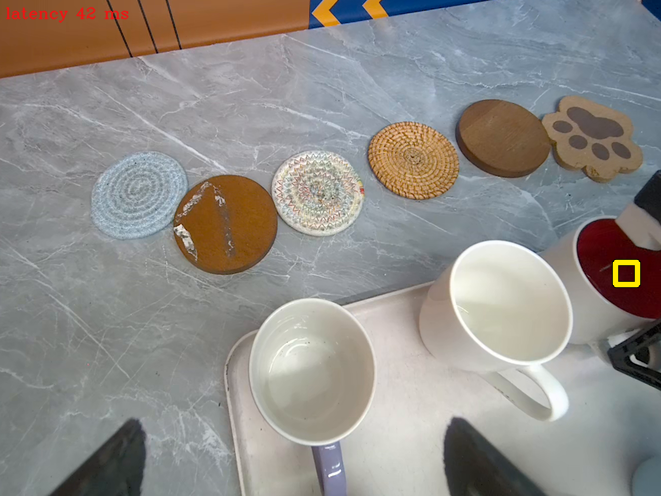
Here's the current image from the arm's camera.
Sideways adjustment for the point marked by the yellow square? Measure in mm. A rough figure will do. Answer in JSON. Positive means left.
{"left_mm": -290}
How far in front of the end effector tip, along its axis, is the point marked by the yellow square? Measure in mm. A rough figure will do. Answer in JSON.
{"answer_mm": 188}
